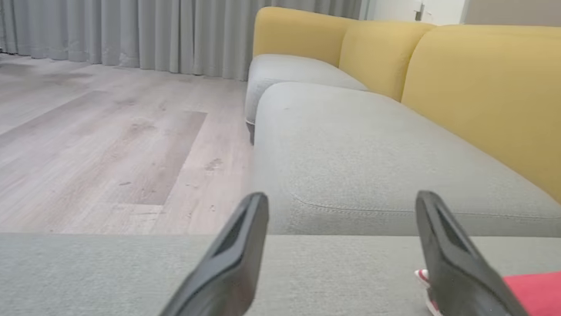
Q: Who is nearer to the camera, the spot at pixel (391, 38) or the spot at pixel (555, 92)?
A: The spot at pixel (555, 92).
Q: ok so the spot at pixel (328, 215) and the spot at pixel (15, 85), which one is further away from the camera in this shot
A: The spot at pixel (15, 85).
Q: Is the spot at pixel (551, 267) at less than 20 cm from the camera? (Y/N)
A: N.
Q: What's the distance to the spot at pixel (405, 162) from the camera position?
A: 67.8 cm.
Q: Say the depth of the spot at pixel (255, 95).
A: 176.6 cm.
